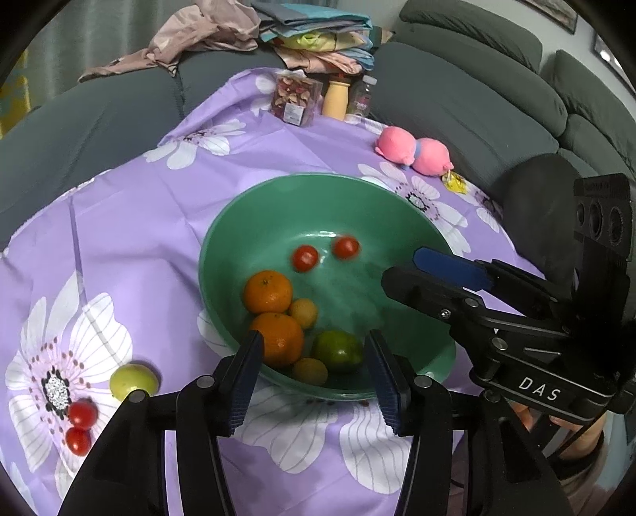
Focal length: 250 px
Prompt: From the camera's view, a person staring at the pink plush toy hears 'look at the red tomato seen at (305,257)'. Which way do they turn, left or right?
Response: Left

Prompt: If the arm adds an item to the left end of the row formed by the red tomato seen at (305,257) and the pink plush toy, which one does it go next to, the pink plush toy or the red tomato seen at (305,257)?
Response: The red tomato

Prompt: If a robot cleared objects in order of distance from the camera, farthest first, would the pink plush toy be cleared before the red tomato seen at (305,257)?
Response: Yes

